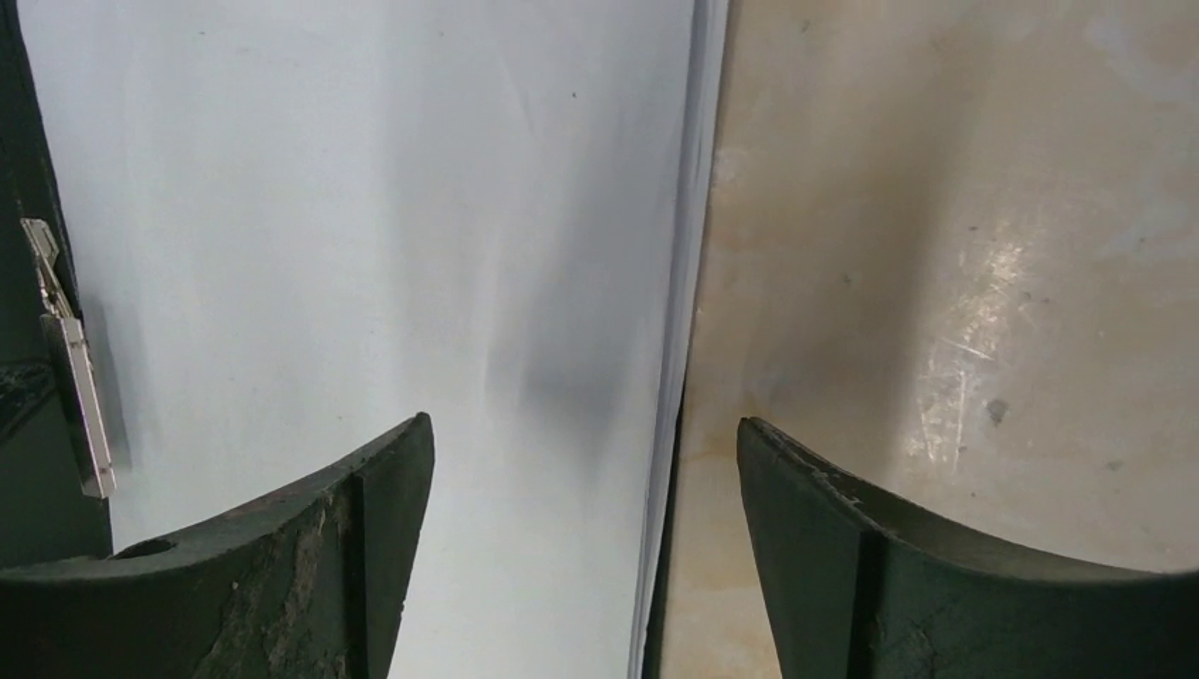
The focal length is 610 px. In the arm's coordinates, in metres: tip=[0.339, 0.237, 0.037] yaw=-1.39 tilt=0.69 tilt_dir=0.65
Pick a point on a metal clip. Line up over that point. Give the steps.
Metal clip: at (60, 321)
Spot straight below the gripper: (609, 402)
Offset right in the image ≈ -0.199 m
Offset up in the image ≈ 0.009 m
Image right, in the arm's axes = (cos(yaw), sin(yaw)) = (cos(-1.39), sin(-1.39)) = (0.180, -0.984)
Image up, in the arm's axes = (-sin(yaw), cos(yaw)) = (0.984, 0.180)
Move = offset right × image right + offset up × image up = -0.199 × (0.180, -0.984) + 0.009 × (0.984, 0.180) = (-0.027, 0.197) m
New position = tip + move = (0.339, 0.237) + (-0.027, 0.197) = (0.312, 0.434) m
Distance to move = √((-0.027)² + 0.197²) = 0.199 m
Lined up already (within 0.02 m)? 0.199 ≥ 0.02, so no
